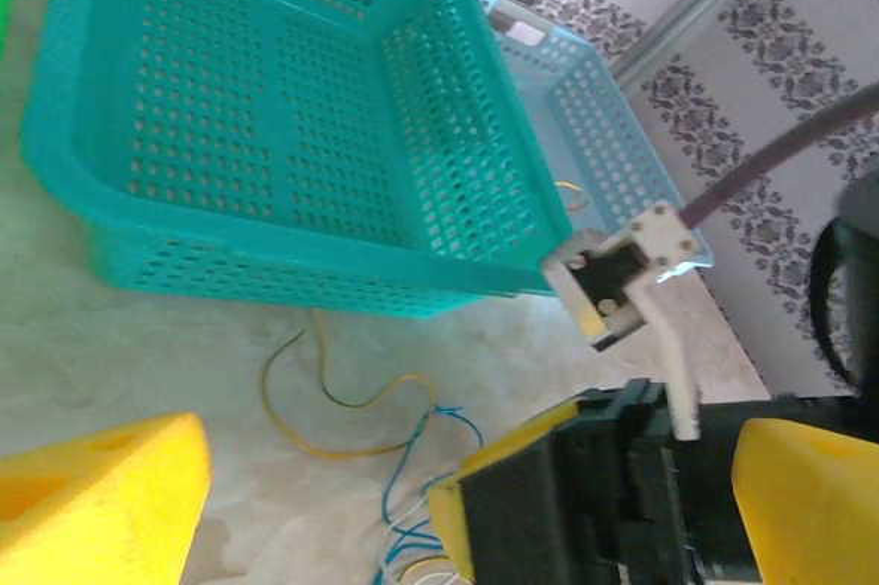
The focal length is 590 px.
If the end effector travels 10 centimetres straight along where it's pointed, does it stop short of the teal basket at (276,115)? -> Yes.
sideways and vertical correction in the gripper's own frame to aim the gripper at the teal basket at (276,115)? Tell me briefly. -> Move 13.3 centimetres to the left and 3.1 centimetres down.
